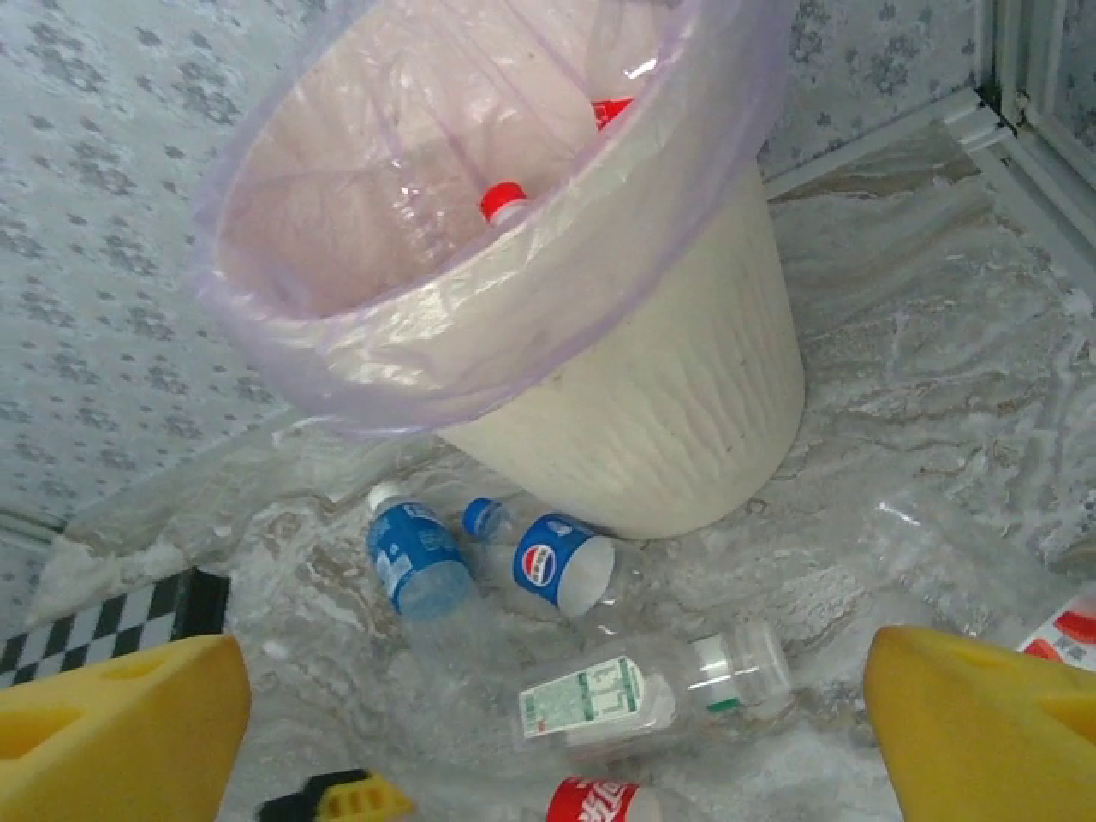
need width of the blue-capped bottle near (579, 569)
(in centimetres) Use a full sentence. Answer: To grasp the blue-capped bottle near (579, 569), the gripper must open about 5.4 centimeters.
How long do you think the blue-capped bottle near (579, 569) is? (in centimetres) Use a full sentence. Answer: A ruler laid along the blue-capped bottle near (579, 569) would read about 14.6 centimeters.
How far do you reckon the bin near (600, 343) is from the blue-capped bottle near (579, 569)? (in centimetres) Use a full sentence. Answer: Measured in 3D, the distance from the bin near (600, 343) to the blue-capped bottle near (579, 569) is 20.7 centimeters.
Quick one: the bin or the blue-capped bottle near (579, 569), which is farther out from the camera? Use a full sentence. Answer: Comparing how far the blue-capped bottle near (579, 569) and the bin are from the camera, the farther is the blue-capped bottle.
